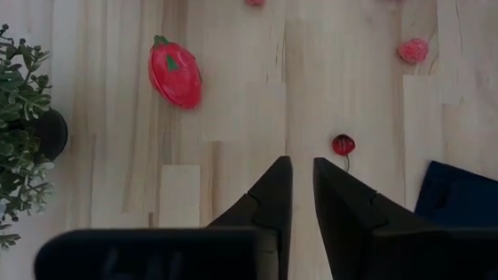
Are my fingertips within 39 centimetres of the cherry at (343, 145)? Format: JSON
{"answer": true}
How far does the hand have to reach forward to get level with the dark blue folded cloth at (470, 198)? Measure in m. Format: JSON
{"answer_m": 0.174}
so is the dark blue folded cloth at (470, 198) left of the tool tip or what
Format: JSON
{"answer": false}
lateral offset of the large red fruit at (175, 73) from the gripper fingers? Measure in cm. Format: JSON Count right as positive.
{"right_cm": -10.7}
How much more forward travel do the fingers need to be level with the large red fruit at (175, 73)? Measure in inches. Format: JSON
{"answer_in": 7.0}
